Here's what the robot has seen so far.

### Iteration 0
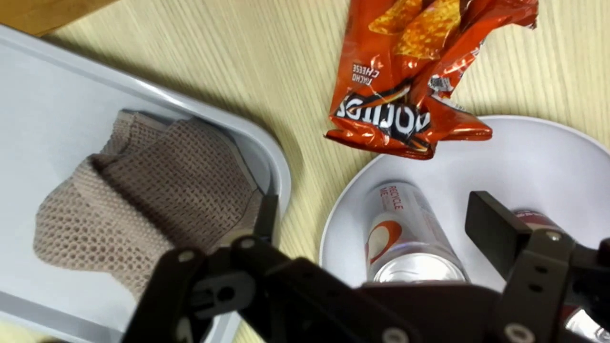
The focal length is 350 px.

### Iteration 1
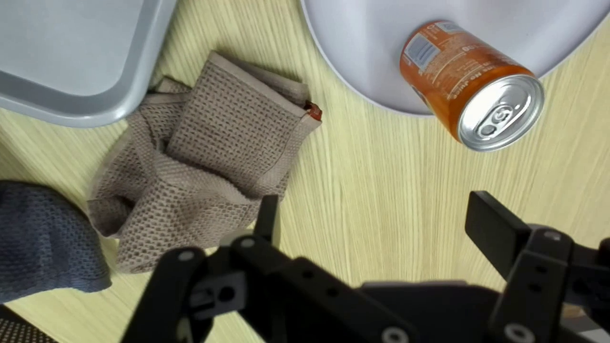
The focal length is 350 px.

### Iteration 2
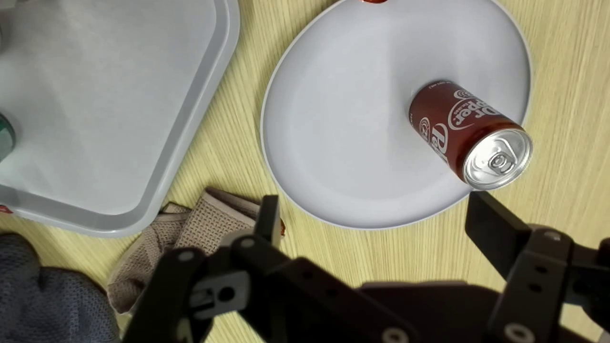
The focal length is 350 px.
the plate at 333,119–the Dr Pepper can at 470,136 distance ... 129 mm
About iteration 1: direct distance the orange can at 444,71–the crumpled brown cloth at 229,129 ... 157 mm
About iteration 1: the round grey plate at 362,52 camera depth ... 279 mm
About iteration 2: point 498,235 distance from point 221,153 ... 273 mm
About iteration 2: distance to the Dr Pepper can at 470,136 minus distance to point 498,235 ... 122 mm
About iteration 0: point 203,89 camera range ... 276 mm
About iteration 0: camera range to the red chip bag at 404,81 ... 208 mm
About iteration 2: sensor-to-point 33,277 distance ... 379 mm
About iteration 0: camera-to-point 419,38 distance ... 204 mm
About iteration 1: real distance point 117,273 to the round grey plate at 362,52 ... 359 mm
